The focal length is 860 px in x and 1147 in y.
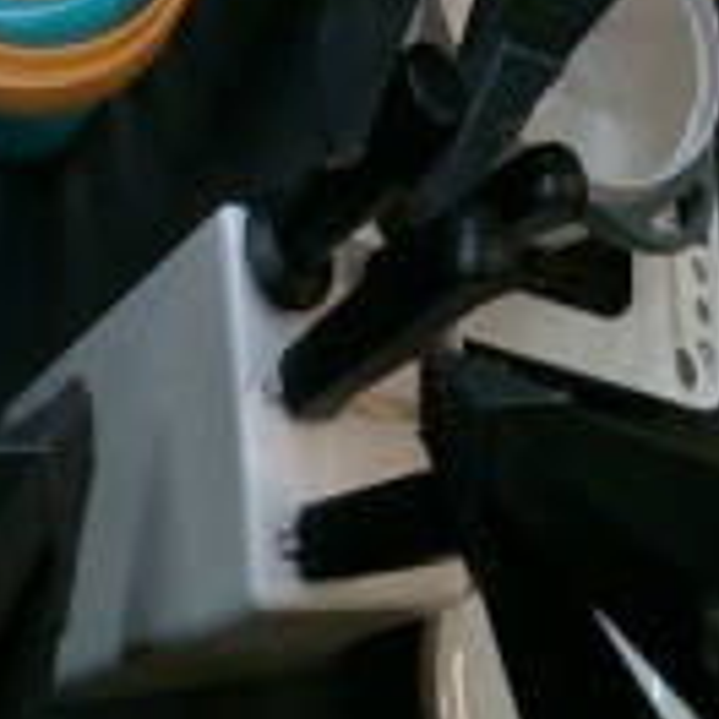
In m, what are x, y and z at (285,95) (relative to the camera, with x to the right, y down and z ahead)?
(-0.033, -0.089, 0.379)

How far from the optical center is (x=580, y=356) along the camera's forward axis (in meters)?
0.400

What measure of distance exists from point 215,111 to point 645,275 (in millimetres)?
216

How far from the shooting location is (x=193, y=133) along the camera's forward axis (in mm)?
356

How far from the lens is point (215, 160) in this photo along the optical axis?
1.173 feet

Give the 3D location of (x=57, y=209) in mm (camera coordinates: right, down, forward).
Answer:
(-120, -44, 326)

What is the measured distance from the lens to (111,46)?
0.252 meters

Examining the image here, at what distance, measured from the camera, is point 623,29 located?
1.322ft

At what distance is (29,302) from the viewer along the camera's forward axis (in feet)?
1.030

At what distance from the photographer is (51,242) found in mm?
322

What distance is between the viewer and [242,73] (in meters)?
0.371

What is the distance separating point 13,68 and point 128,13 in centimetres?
3.9
